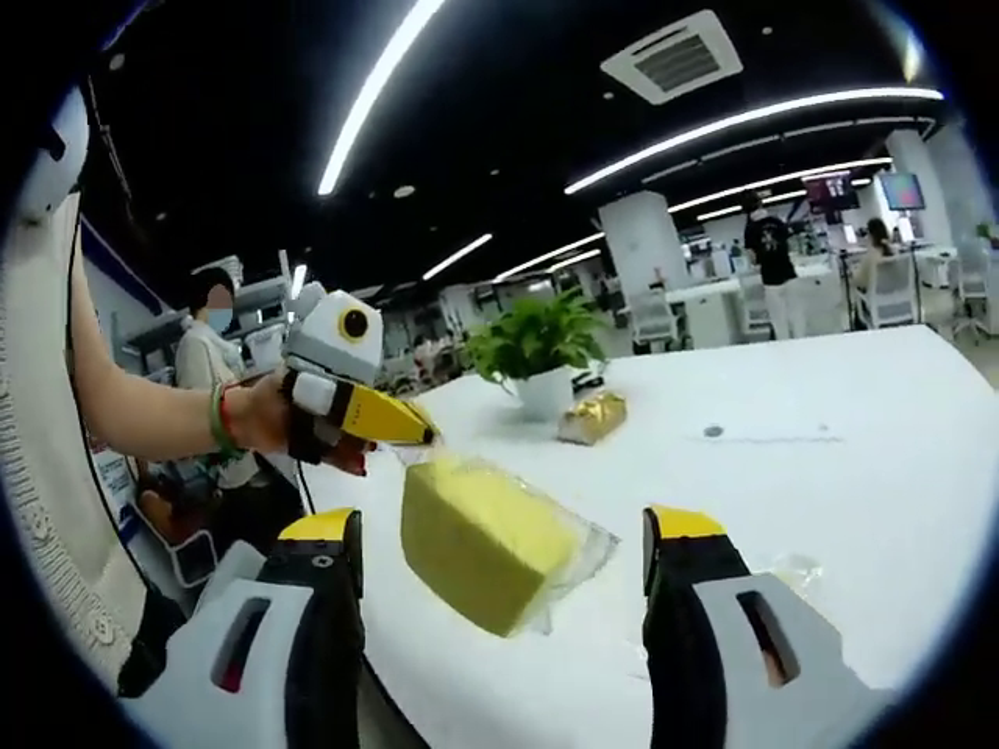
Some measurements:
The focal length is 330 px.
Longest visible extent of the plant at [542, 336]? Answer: approximately 356 millimeters
